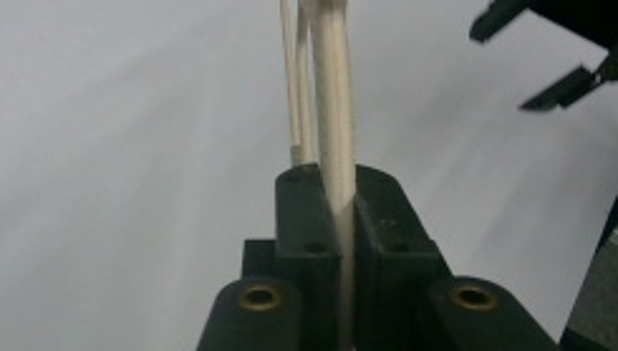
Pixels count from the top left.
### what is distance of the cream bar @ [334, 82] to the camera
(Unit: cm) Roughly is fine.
10cm

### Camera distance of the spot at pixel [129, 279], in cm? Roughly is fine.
30cm

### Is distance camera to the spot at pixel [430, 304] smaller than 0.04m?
nope

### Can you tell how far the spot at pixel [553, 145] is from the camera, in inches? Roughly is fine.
17in

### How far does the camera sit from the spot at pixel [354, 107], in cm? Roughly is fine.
42cm

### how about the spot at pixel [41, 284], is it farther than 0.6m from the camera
nope

